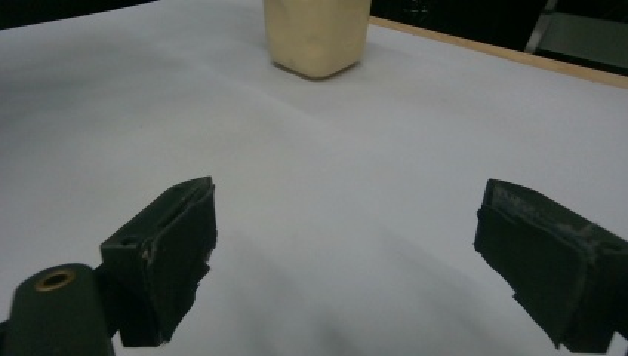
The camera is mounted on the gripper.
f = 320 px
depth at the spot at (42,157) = 224 mm
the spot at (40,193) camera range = 198 mm
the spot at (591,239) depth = 63 mm
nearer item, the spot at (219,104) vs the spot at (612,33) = the spot at (219,104)
